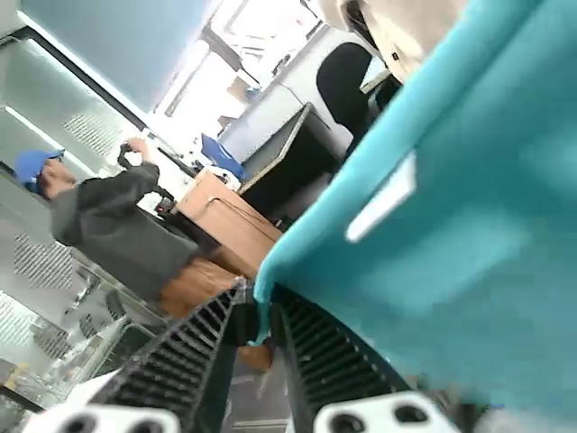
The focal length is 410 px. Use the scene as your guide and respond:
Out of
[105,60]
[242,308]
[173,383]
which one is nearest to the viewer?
[173,383]

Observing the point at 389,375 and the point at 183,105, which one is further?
the point at 183,105

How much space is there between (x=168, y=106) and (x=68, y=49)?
70.3 cm

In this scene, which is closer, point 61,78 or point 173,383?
point 173,383

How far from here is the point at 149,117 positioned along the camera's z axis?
9.639 feet

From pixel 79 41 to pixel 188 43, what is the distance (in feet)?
2.446

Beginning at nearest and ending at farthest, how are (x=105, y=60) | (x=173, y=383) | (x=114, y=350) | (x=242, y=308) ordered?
(x=173, y=383), (x=242, y=308), (x=114, y=350), (x=105, y=60)

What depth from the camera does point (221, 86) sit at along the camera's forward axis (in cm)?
270.4

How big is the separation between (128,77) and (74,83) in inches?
17.93

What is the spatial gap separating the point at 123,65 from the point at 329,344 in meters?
2.951

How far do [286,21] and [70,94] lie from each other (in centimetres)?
157.2

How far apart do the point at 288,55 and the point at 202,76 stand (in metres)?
0.589

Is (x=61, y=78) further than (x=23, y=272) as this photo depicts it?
Yes

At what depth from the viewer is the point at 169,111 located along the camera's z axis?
288.5 cm

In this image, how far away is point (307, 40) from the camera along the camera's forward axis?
2.326m

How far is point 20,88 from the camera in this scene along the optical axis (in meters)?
2.686

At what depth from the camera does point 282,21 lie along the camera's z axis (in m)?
2.374

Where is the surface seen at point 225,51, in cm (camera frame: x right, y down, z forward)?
(-32.7, -99.8, 255.6)

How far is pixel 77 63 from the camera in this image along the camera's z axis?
2817 millimetres

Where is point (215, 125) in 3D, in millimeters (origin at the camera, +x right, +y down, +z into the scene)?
(-441, -613, 2894)

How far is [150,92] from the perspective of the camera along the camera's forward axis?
2768 millimetres

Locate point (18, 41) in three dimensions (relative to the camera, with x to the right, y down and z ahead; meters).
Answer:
(-1.746, -1.148, 2.757)

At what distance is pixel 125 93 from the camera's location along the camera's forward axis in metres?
2.810
